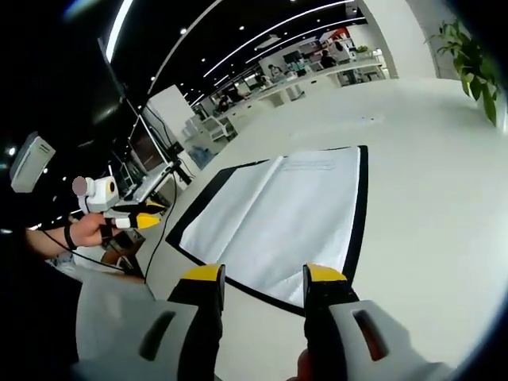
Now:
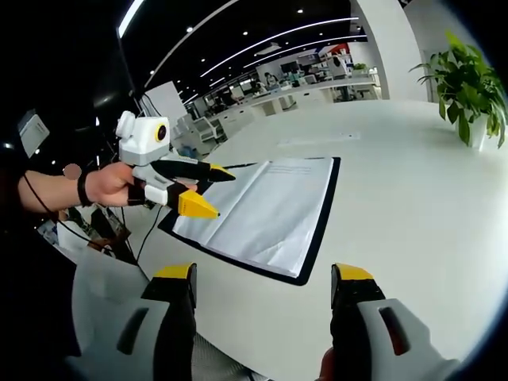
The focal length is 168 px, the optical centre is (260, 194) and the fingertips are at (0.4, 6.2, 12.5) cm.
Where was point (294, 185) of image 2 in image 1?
[315, 182]
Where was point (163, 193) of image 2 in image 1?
[128, 220]
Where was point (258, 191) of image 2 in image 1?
[274, 193]
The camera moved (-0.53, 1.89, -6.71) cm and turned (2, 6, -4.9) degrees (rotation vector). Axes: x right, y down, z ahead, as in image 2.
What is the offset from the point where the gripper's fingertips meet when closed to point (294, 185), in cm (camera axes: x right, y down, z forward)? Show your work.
Same point in image 1: (315, 182)
Lens distortion: small
Without the rotation = (315, 182) rotated by (-2, -6, 4.9) degrees = (297, 192)
Disparity in y = 192 − 185 = 7 px, too small to triangulate
Depth by eye ≈ 35.2 cm
Right of the camera = (x − centre x) × depth ÷ focal length = (294 − 260) × 35.2 ÷ 168 = 7.1 cm
Down from the camera = (y − centre y) × depth ÷ focal length = (185 − 194) × 35.2 ÷ 168 = -1.9 cm
From the fingertips = (right, down, depth) − fingertips = (7.1, -1.9, 35.2) − (0.4, 6.2, 12.5) = (6.7, -8.1, 22.7) cm
Between the fingers? no
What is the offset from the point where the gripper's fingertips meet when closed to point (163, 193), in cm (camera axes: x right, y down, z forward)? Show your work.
Same point in image 1: (128, 220)
Lens distortion: too large to triangulate
Depth by eye ≈ 17.0 cm
Right of the camera ≈ -11.1 cm
Down from the camera ≈ -0.1 cm
From the fingertips = (right, down, depth) − fingertips = (-11.1, -0.1, 17.0) − (0.4, 6.2, 12.5) = (-11.5, -6.3, 4.5) cm
Between the fingers? no
